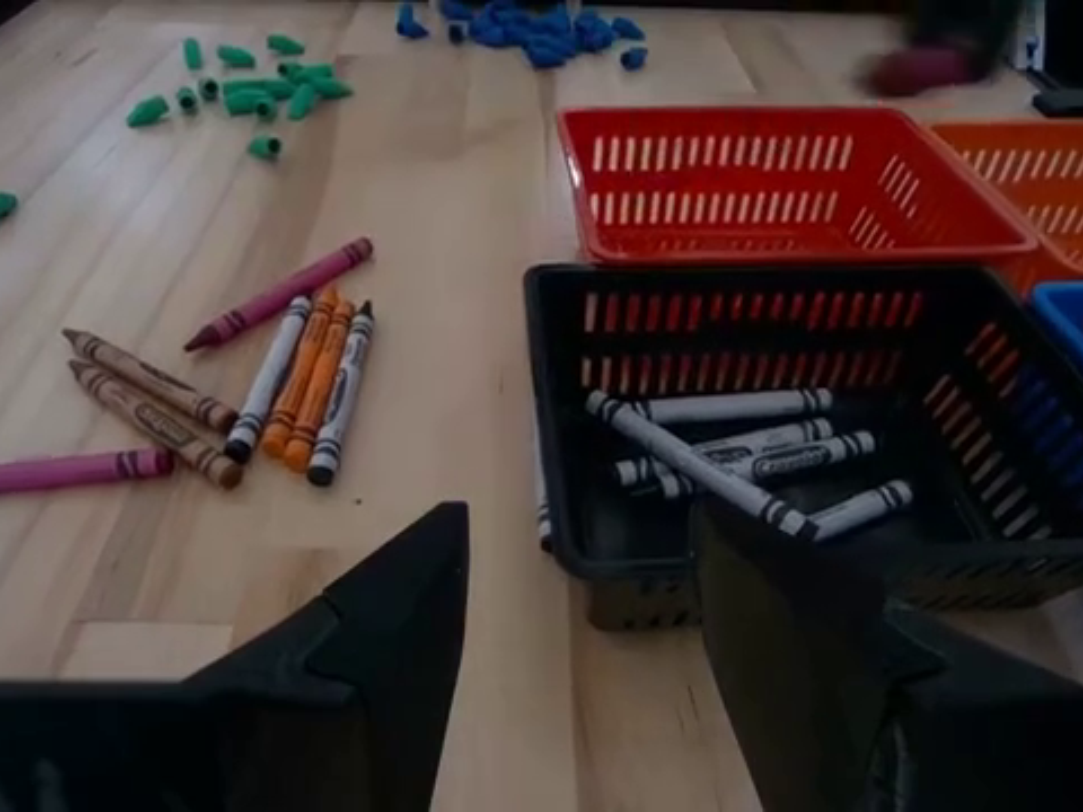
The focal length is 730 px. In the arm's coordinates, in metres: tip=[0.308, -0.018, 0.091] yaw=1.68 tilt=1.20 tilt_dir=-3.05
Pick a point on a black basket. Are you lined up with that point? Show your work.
Black basket: at (860, 449)
Going straight down, the gripper lands at: (560, 797)
Error right in the image ≈ 0.103 m
Error up in the image ≈ 0.105 m
Image right, in the arm's axes = (cos(yaw), sin(yaw)) = (cos(1.68), sin(1.68)) = (-0.109, 0.994)
Image up, in the arm's axes = (-sin(yaw), cos(yaw)) = (-0.994, -0.109)
Move = error right × image right + error up × image up = 0.103 × (-0.109, 0.994) + 0.105 × (-0.994, -0.109) = (-0.116, 0.091) m
Target = tip + move = (0.308, -0.018) + (-0.116, 0.091) = (0.192, 0.073) m
Distance to move = √((-0.116)² + 0.091²) = 0.147 m
Lined up (within 0.02 m)? 0.147 ≥ 0.02, so no
